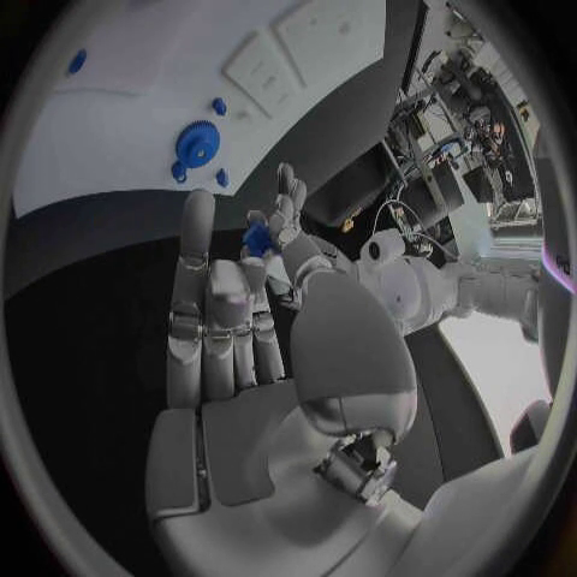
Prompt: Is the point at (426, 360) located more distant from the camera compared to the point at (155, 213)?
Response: yes

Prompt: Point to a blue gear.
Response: (197, 144)

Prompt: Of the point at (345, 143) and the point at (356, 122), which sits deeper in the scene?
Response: point at (345, 143)

